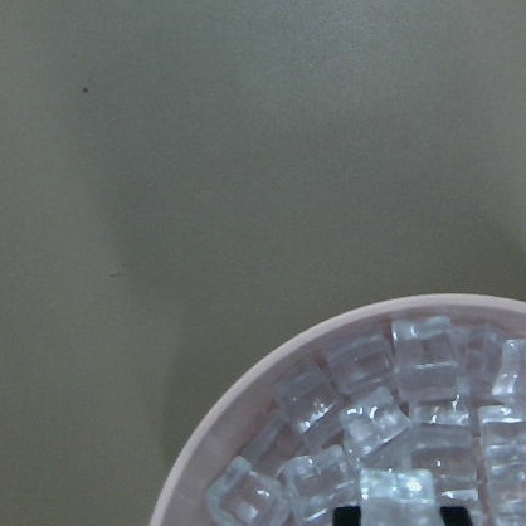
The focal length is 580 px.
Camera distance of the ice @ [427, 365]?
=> 21 centimeters
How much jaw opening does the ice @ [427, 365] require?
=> 2 centimeters
